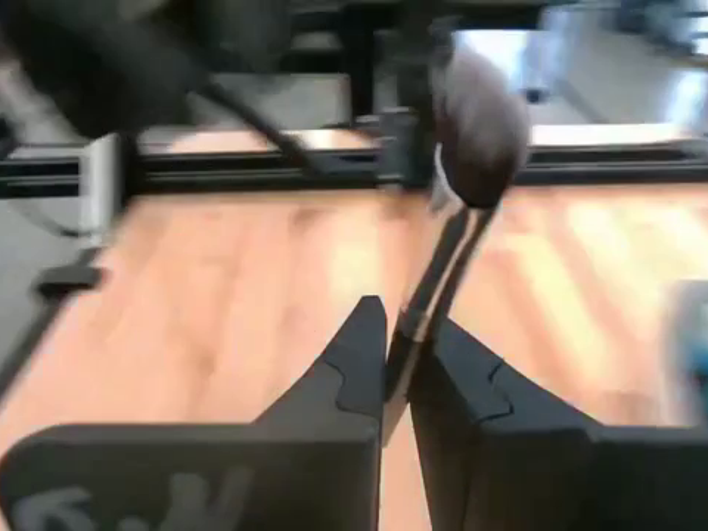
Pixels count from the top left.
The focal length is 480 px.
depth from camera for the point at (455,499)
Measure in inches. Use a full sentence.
From the viewpoint of this photo, the point at (455,499) is 2.8 inches away.

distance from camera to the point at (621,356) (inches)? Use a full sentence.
The camera is separated from the point at (621,356) by 14.8 inches.

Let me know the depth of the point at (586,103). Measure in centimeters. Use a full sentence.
The distance from the camera to the point at (586,103) is 310.8 centimeters.

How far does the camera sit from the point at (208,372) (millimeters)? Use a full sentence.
The camera sees the point at (208,372) at a depth of 369 millimeters.

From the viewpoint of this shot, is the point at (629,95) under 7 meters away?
yes

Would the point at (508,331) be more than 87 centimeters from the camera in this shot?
no

